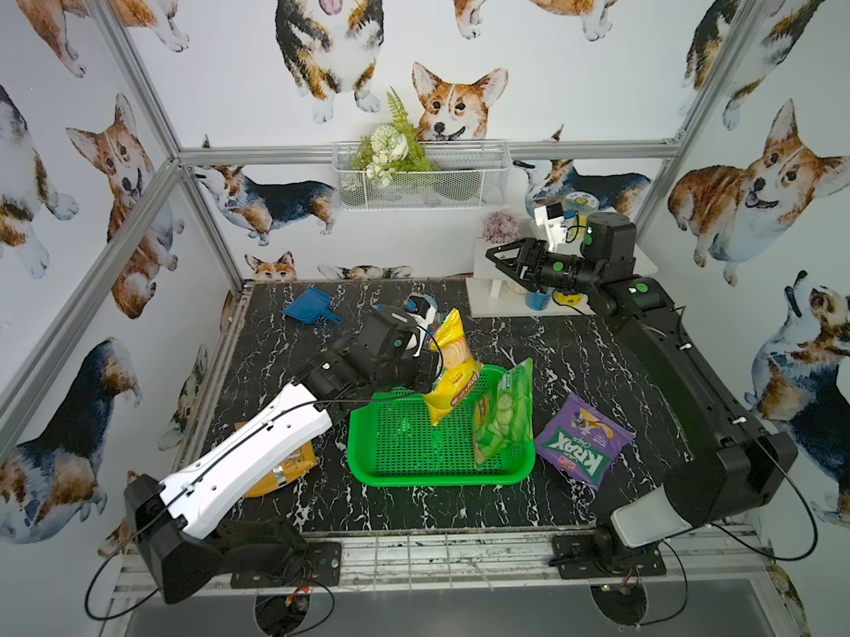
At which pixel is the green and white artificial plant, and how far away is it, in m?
(392, 148), 0.792 m
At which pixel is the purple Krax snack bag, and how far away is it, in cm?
(583, 442), 87.2 cm
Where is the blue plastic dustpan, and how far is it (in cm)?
(313, 305), 119.7 cm
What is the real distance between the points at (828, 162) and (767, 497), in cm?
55.8
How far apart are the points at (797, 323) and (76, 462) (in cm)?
124.9
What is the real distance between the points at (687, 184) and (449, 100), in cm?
61.5
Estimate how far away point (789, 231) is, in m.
0.715
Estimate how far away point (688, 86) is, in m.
0.864
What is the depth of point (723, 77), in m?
0.820
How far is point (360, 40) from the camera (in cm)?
78.7
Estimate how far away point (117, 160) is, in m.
0.765
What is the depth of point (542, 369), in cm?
103.7
